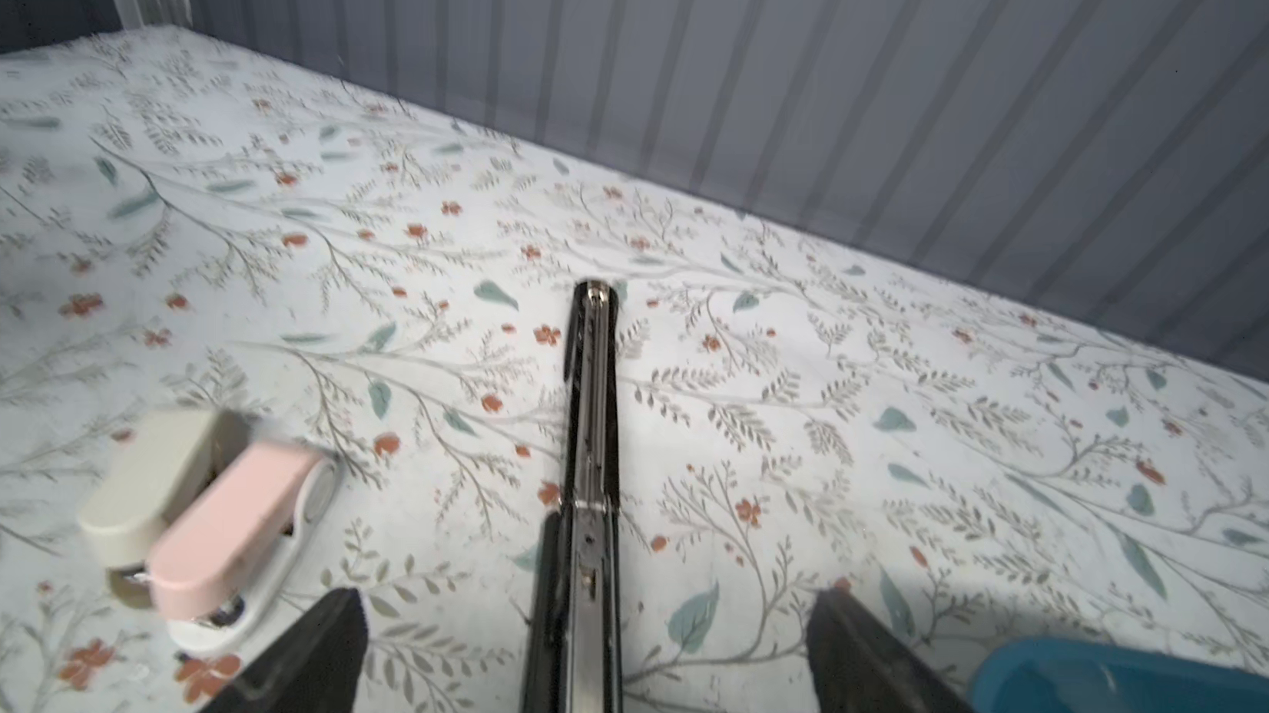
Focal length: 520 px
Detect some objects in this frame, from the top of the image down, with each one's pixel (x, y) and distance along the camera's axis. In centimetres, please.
- beige stapler: [173, 456], 17.6 cm
- pink stapler: [214, 573], 15.3 cm

